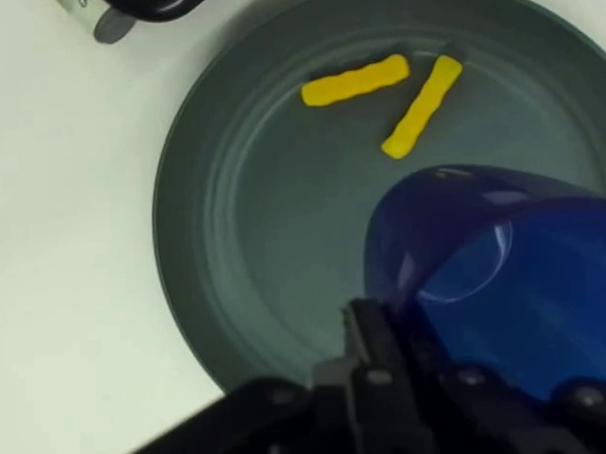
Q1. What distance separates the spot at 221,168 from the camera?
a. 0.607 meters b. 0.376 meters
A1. b. 0.376 meters

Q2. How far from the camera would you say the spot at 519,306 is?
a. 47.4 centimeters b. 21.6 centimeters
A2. b. 21.6 centimeters

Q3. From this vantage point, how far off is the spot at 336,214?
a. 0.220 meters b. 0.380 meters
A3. b. 0.380 meters

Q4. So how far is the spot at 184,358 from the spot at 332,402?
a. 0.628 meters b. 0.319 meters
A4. b. 0.319 meters

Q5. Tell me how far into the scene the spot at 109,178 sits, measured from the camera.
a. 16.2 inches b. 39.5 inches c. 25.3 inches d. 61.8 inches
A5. a. 16.2 inches

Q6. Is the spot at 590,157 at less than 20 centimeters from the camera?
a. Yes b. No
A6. b. No

